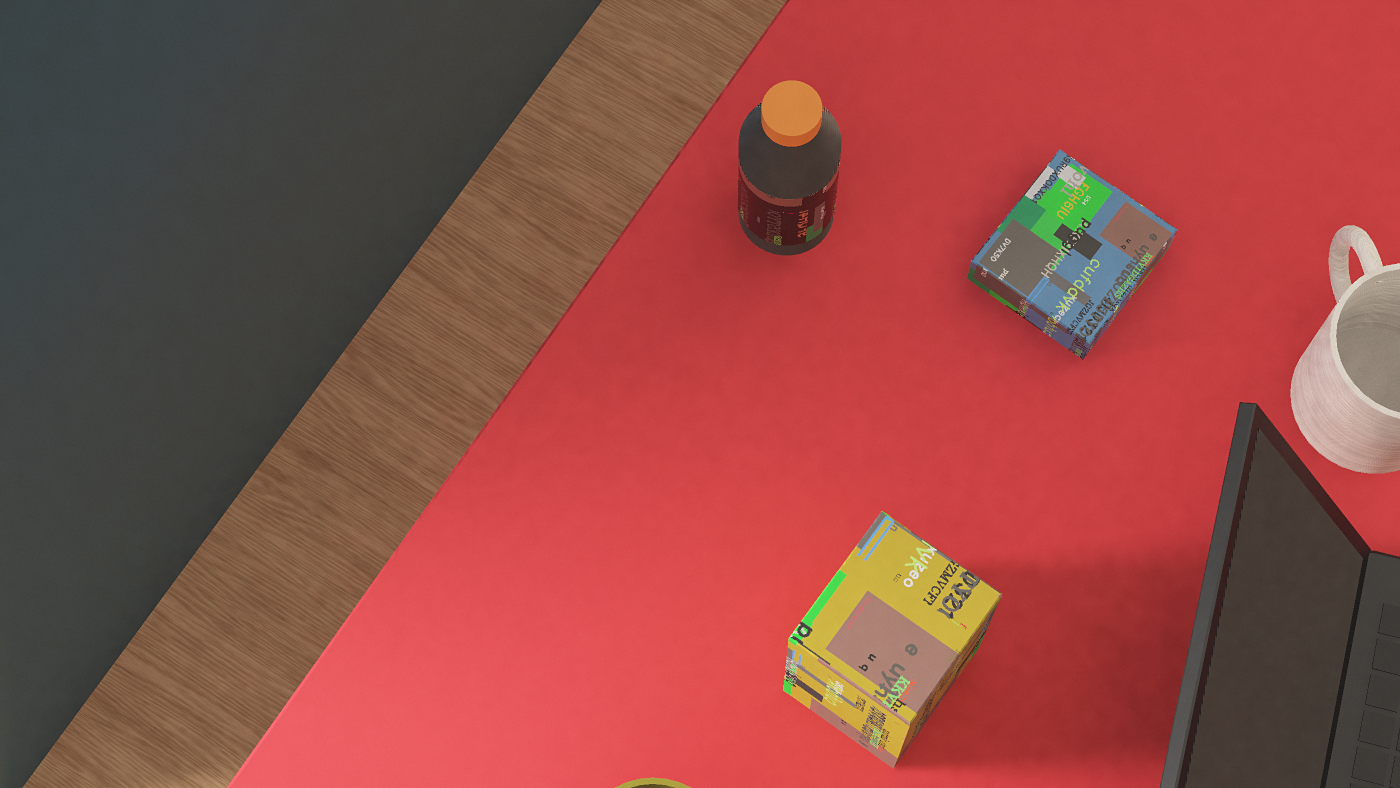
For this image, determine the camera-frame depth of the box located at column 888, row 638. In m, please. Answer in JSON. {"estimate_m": 1.14}
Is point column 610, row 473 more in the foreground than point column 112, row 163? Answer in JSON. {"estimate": true}
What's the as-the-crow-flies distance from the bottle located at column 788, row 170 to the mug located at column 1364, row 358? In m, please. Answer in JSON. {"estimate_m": 0.33}
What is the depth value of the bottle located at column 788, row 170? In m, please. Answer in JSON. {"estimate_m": 1.24}
